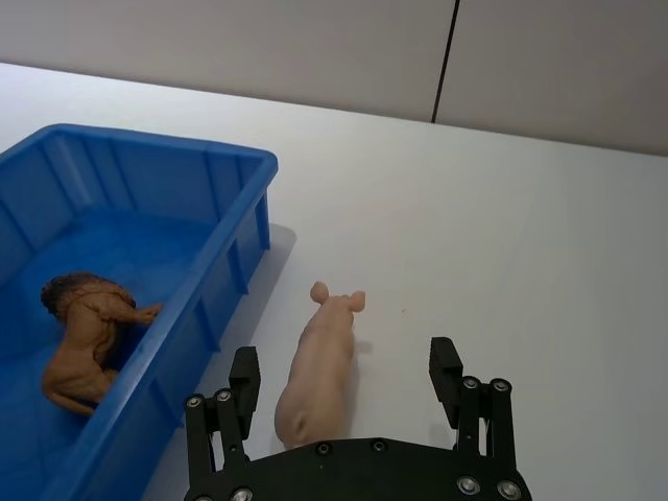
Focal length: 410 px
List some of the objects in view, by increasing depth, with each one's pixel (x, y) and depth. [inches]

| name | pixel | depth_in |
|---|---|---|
| pink pig figurine | [310, 406] | 6.8 |
| brown lion figurine | [93, 309] | 8.7 |
| blue plastic bin | [182, 223] | 12.9 |

